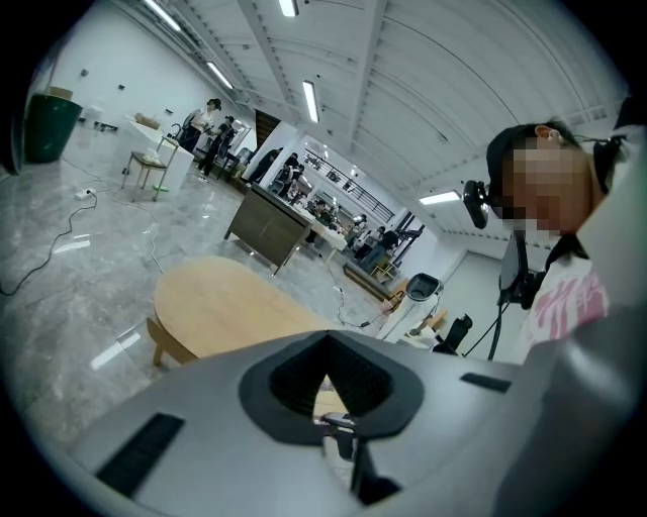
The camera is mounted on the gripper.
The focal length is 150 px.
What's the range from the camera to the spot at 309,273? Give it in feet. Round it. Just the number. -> 8
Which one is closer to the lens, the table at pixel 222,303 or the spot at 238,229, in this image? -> table at pixel 222,303
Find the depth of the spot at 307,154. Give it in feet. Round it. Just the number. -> 14
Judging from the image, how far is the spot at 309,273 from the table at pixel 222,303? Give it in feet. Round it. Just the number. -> 6
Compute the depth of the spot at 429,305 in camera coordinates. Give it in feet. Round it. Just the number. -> 5
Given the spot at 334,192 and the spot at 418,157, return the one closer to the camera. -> spot at 418,157
